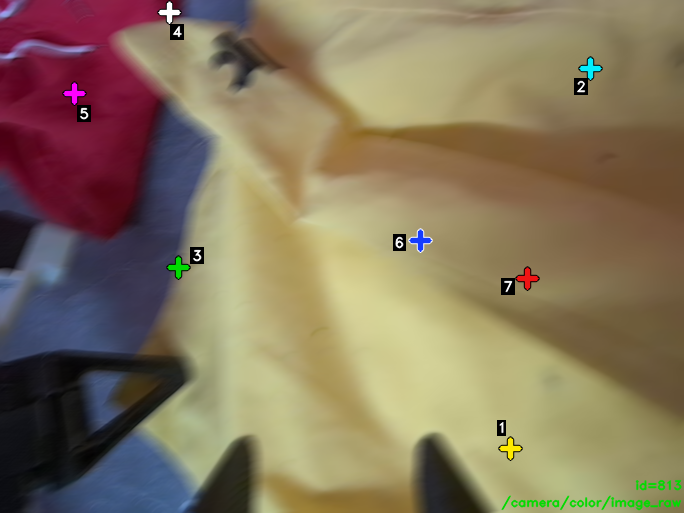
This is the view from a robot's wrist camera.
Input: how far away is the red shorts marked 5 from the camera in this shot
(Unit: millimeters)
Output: Roughly 285 millimetres from the viewpoint.
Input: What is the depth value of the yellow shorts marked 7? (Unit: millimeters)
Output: 132 millimetres or so.
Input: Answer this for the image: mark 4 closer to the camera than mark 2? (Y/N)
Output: N
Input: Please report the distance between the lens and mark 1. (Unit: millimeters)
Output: Roughly 148 millimetres from the viewpoint.
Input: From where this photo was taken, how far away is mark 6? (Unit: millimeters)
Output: Estimated at 143 millimetres.
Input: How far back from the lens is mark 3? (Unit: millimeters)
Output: That's 267 millimetres.
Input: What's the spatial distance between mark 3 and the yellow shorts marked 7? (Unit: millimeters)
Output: It's about 226 millimetres.
